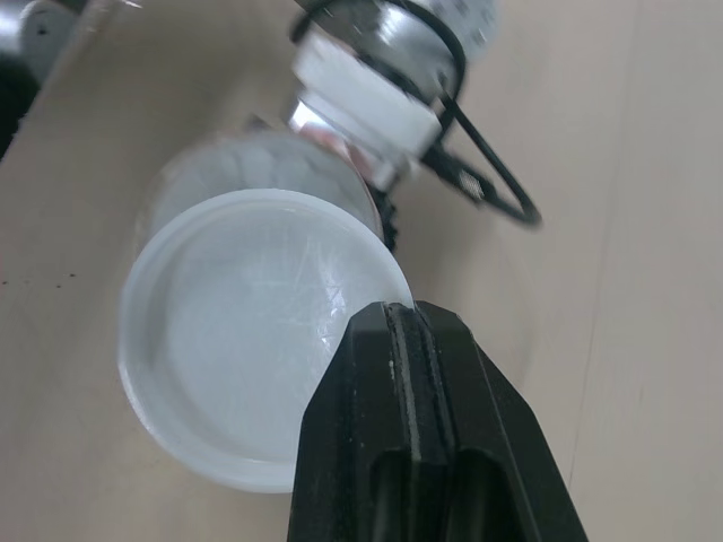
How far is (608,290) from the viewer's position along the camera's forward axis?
0.338m

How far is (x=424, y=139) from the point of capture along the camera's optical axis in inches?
5.21

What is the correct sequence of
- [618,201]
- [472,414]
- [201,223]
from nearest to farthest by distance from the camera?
1. [472,414]
2. [201,223]
3. [618,201]

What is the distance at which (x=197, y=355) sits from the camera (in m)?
0.104

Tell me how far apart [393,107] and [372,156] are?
0.016 meters

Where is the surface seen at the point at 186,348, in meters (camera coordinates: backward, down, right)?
(-0.103, 0.018, -0.042)

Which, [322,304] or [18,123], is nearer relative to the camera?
[322,304]

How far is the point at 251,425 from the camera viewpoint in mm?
103

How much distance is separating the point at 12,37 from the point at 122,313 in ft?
0.891

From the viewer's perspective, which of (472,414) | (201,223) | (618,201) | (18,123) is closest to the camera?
(472,414)

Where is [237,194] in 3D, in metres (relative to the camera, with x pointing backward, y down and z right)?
(-0.099, -0.017, -0.028)

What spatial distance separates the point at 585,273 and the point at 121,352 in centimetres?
32.7

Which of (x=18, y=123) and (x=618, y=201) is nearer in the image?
(x=18, y=123)

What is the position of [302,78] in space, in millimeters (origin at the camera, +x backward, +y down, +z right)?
(-128, -57, -18)

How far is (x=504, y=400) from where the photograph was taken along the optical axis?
0.065 meters

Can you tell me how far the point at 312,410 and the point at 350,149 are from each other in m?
0.089

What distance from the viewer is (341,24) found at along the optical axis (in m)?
0.194

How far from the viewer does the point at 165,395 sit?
98mm

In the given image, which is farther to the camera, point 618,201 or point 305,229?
point 618,201

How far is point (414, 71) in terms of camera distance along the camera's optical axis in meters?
0.194

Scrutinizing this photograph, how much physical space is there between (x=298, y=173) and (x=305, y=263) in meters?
0.023

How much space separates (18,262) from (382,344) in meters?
0.256

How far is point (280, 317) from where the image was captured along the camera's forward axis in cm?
10.7
